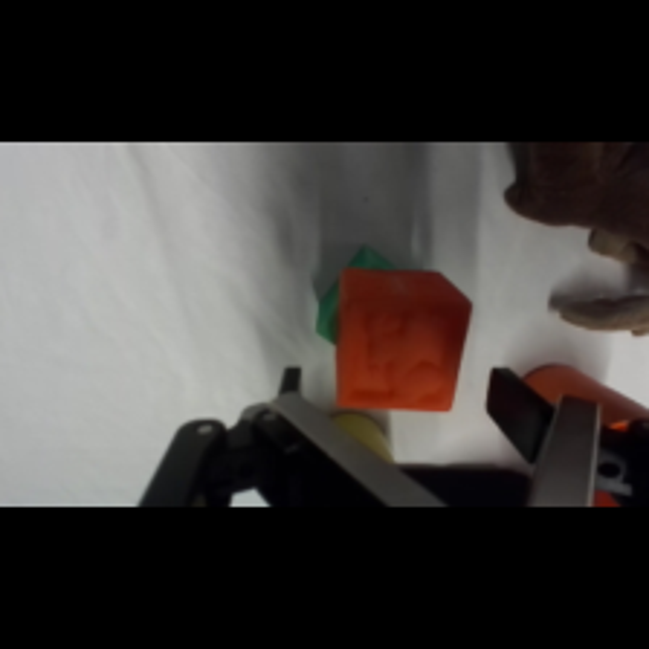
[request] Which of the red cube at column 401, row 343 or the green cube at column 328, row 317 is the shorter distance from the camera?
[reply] The red cube
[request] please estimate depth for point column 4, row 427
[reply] 29.9 centimeters
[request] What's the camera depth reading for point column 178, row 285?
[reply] 25.1 centimeters
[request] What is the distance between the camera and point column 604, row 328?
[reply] 21.8 centimeters
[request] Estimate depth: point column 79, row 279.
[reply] 25.0 centimeters
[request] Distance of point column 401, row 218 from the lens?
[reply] 23.2 centimeters
